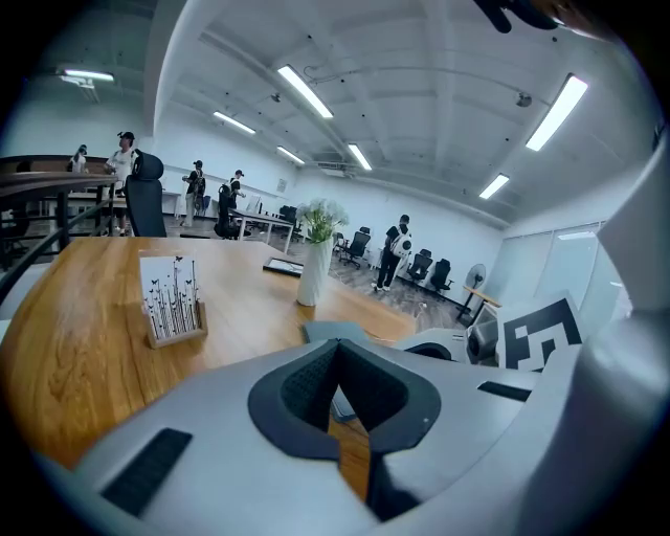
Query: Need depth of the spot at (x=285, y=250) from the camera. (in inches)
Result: 133.7 inches
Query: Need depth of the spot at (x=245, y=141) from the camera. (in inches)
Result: 156.6 inches
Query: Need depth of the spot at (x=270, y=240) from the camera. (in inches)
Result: 169.1 inches
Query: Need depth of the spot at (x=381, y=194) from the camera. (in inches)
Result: 197.1 inches
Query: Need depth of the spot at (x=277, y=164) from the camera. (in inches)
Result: 209.9 inches
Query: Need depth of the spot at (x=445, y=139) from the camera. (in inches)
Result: 99.7 inches
